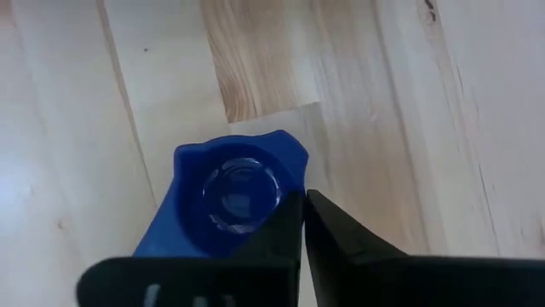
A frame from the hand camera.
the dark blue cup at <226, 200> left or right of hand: left
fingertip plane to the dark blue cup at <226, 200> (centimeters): 1.3
